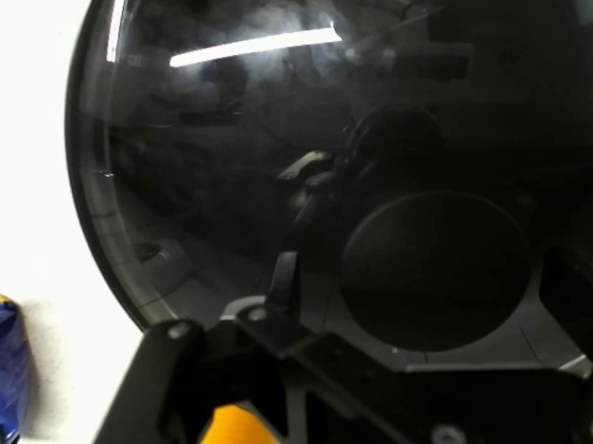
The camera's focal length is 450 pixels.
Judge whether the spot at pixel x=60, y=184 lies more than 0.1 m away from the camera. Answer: yep
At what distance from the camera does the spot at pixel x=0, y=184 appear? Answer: 0.272 m
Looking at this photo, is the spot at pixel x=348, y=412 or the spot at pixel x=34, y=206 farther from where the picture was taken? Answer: the spot at pixel x=34, y=206
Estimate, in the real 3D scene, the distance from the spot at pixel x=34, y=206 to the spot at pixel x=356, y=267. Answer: 0.217 m
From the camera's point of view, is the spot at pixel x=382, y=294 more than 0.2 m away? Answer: nope
